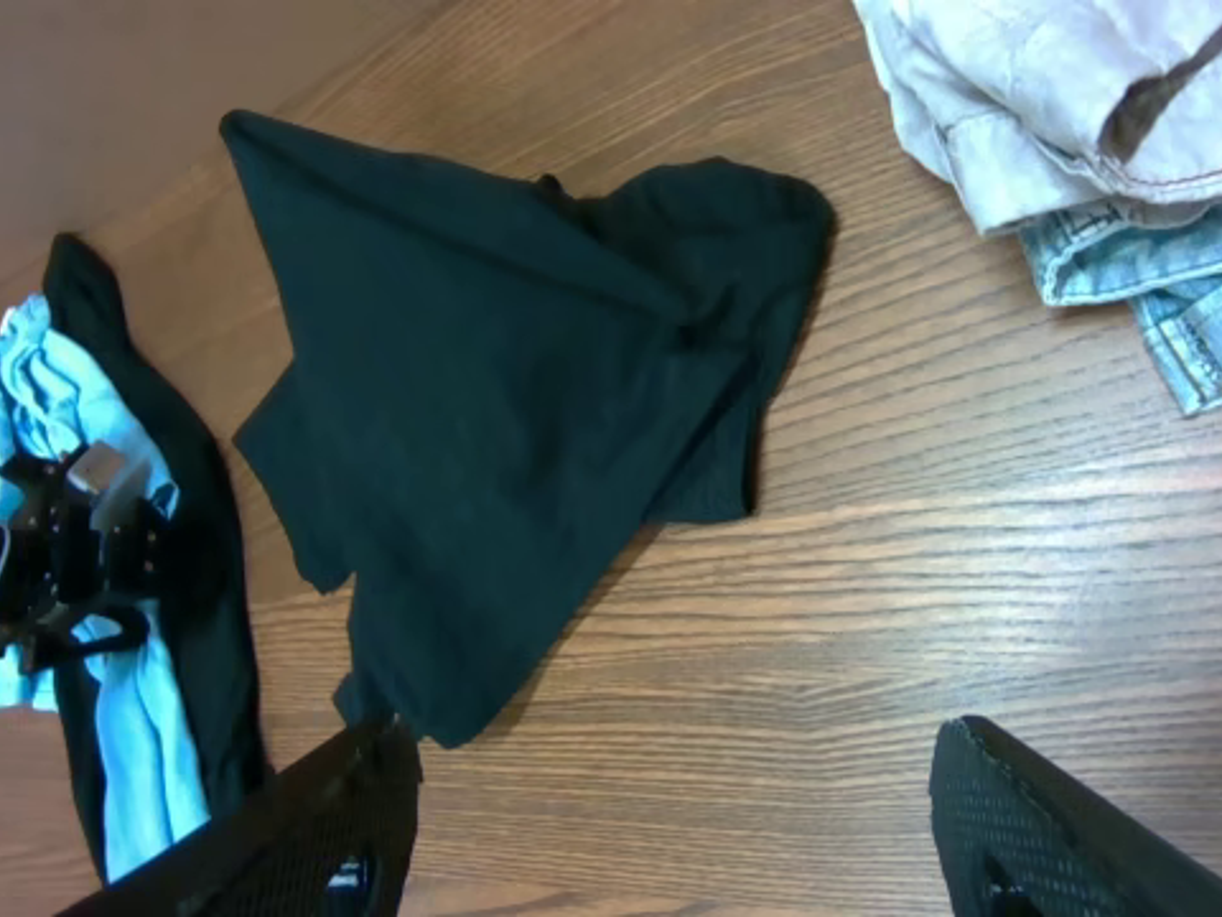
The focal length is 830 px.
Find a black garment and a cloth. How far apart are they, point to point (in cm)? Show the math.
Black garment: pixel (546, 334), depth ≈ 40.8 cm
Cloth: pixel (49, 408), depth ≈ 68.8 cm
Difference in the image plane ≈ 46.2 cm
Depth difference = 68.8 − 40.8 = 28.0 cm
Total distance = √(difference in the image plane² + depth difference²) = √(46.2² + 28.0²) = 54.0 cm
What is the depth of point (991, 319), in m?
0.336
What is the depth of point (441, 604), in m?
0.449
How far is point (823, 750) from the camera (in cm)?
34.8
